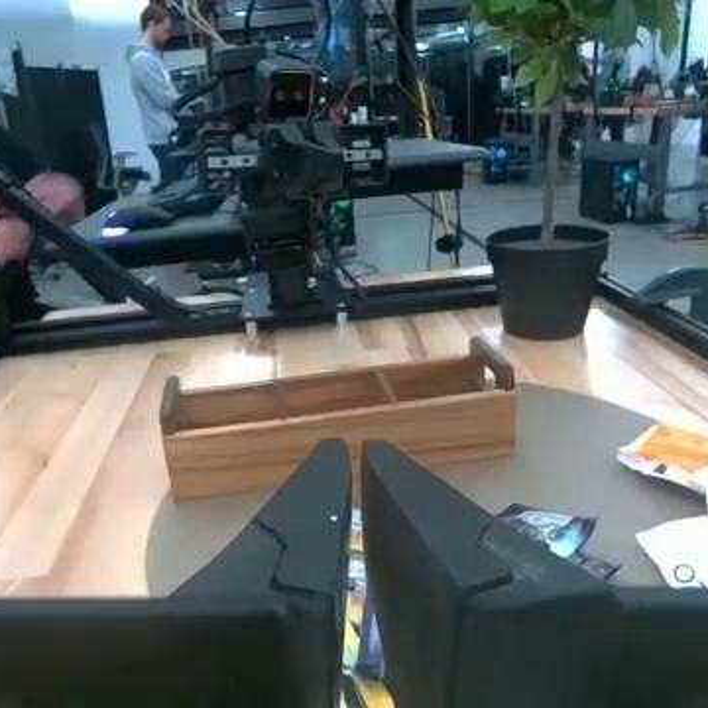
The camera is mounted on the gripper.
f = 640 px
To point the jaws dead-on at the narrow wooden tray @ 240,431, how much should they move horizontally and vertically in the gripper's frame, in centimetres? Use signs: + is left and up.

5.0, -14.0

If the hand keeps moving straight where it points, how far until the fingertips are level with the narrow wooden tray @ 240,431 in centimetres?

28.6

